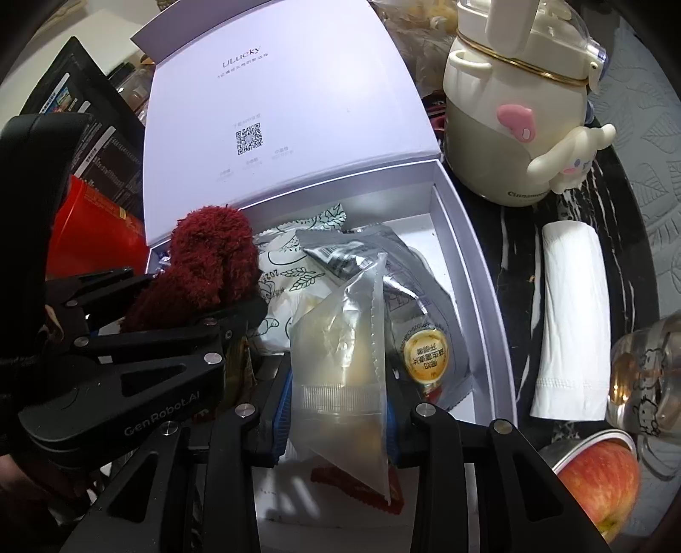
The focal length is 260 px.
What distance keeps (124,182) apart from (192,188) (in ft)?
0.513

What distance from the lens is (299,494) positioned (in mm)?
137

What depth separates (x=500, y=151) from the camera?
110 millimetres

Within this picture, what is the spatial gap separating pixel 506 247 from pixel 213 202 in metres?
0.203

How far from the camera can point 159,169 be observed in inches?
6.25

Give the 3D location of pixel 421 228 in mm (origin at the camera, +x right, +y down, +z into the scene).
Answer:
(59, -43, 171)

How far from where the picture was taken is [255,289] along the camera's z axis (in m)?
0.142

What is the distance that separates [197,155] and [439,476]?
0.701 feet

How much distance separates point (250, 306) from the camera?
0.135m

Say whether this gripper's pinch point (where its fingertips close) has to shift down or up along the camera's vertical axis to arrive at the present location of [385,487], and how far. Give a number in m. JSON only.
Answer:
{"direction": "down", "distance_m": 0.043}

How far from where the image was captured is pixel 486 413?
11.0 centimetres

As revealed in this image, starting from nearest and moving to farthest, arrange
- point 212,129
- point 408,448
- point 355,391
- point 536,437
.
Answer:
1. point 408,448
2. point 355,391
3. point 536,437
4. point 212,129

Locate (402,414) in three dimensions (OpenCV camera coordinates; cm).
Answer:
(2.1, 3.9, 7.4)

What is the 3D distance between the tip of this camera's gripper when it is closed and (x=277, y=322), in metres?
0.040

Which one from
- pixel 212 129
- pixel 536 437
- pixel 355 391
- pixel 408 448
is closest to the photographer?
pixel 408 448

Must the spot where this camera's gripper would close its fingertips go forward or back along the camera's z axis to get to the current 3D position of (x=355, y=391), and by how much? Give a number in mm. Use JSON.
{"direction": "back", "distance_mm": 39}

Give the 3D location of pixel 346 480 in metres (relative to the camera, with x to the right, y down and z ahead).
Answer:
(0.006, 0.096, 0.107)

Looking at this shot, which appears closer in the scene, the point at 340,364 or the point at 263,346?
the point at 340,364

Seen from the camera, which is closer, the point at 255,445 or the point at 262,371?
the point at 255,445

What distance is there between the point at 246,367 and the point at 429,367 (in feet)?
0.308

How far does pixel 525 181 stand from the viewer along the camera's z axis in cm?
11.8

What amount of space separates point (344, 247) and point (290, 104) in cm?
10.3

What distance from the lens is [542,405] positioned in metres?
0.105

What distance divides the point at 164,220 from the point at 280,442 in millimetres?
176

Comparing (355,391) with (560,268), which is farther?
(560,268)

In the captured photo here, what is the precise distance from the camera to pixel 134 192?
0.223 m

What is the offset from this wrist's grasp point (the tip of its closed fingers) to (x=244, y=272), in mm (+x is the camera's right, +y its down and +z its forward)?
(-48, -46, 2)
